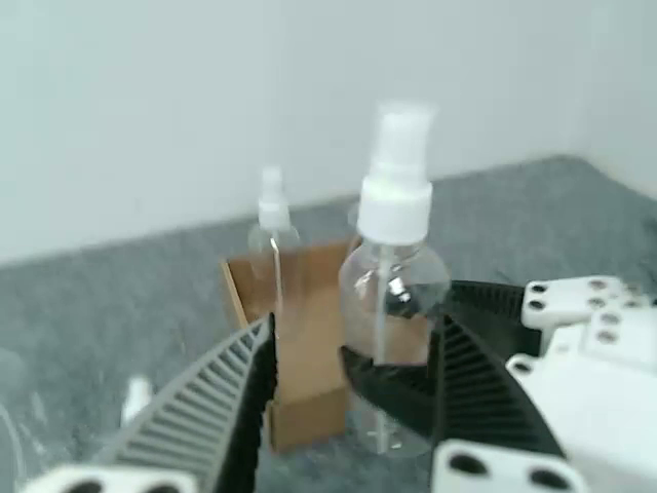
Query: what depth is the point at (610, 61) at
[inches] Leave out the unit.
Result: 30.8
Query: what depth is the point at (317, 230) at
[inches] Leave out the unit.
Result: 25.9
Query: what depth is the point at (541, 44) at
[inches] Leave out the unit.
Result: 28.2
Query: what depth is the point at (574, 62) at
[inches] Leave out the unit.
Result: 30.2
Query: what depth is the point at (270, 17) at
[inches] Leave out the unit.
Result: 21.7
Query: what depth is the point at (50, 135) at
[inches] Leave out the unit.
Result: 21.4
